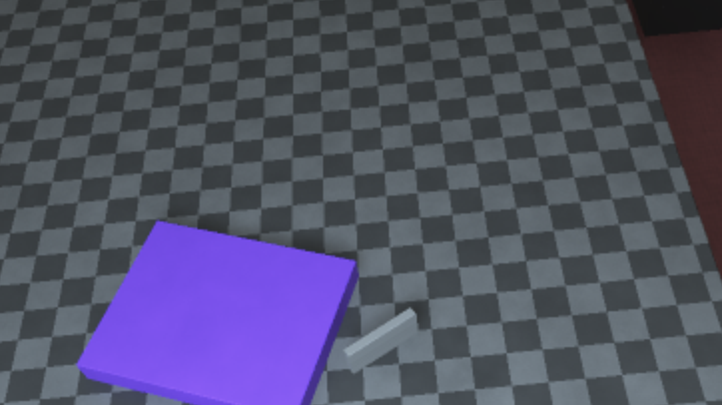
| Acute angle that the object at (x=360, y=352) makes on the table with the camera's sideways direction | 33 deg |
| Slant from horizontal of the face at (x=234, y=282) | 0 deg |
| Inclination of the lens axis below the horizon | 51 deg |
